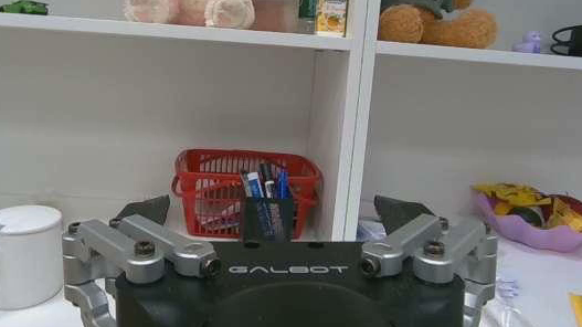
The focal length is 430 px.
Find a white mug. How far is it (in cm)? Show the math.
Pixel: (16, 254)
Edge pixels: (13, 207), (13, 309)
Size in pixels = 309 - 207 = 102 px
Physical size ≈ 12.0 cm
Distance = focal length * physical size / size in pixels = 430 * 12.0 / 102 = 50.6 cm
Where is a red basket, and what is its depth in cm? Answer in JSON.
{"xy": [225, 180], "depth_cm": 69.2}
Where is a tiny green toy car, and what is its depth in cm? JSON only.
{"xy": [23, 7], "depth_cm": 64.0}
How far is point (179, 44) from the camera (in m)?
0.842
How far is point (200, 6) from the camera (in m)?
0.693
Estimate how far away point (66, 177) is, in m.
0.861
